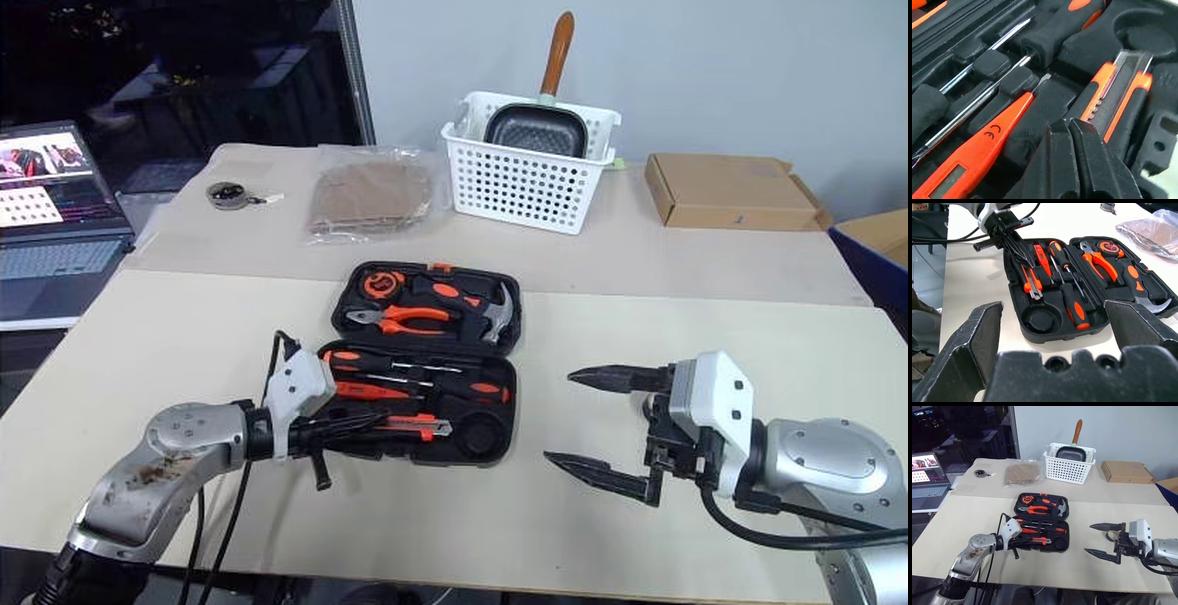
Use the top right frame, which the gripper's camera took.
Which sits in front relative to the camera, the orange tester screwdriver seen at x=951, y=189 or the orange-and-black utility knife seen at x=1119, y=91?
the orange tester screwdriver
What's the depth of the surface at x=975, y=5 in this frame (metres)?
0.157 m
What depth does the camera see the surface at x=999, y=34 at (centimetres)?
16.4 cm
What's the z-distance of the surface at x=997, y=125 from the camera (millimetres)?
113 mm
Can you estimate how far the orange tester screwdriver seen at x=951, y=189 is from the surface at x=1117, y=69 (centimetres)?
10.3 cm
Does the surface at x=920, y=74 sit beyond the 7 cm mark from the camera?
yes
